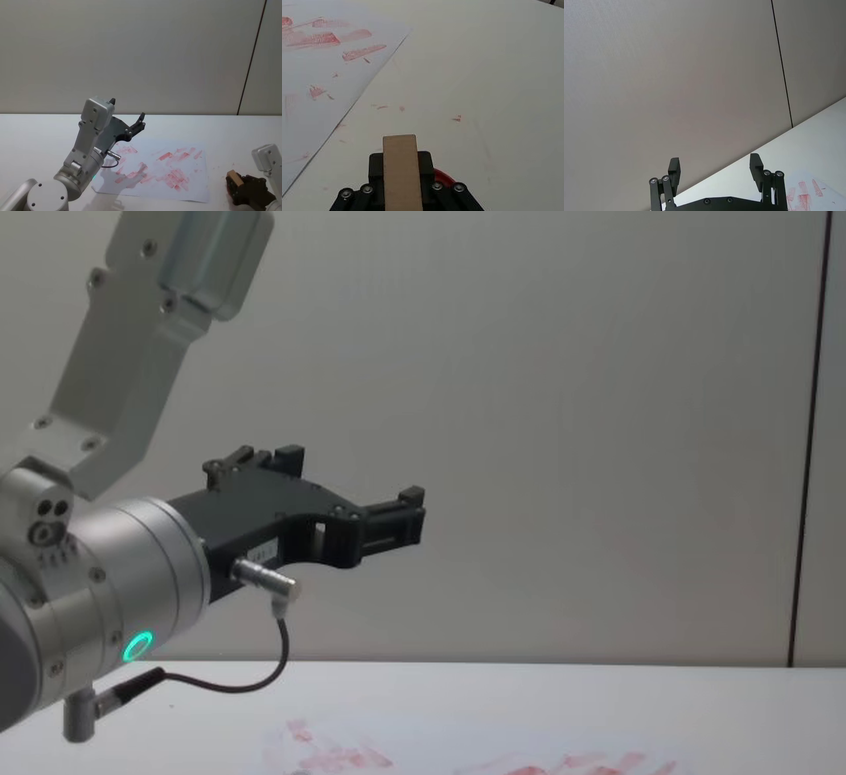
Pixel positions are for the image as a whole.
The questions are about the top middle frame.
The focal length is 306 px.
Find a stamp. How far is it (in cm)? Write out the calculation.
Position in the image: (401, 179)
Edge pixels: (383, 180), (420, 179)
Apparent span = sqrt((420 - 383)^2 + (180 - 179)^2) = 37 px
Physical span: about 1.8 cm
Depth = focal length * physical span / apparent span = 306 * 1.8 / 37 = 14.9 cm
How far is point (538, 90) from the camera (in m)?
0.274
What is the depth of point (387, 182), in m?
0.143
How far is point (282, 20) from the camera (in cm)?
28.7
